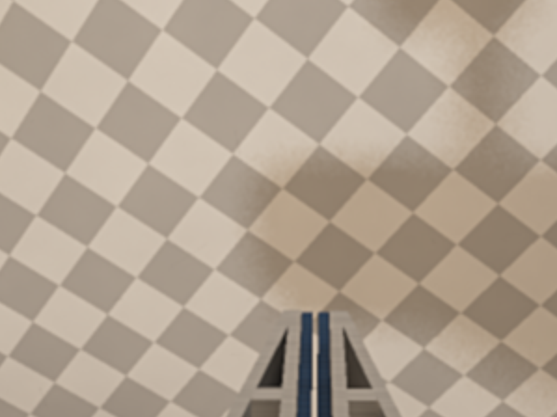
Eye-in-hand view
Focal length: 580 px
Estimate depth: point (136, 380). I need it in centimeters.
Maybe 30.9 centimeters.

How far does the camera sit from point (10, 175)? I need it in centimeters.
Roughly 26.1 centimeters from the viewpoint.

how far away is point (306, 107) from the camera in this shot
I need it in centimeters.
Estimated at 23.6 centimeters.

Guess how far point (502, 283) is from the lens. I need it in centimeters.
Close to 26.7 centimeters.

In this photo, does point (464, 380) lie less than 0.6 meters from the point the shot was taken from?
Yes

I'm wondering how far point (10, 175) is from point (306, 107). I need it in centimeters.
The distance is about 13.2 centimeters.

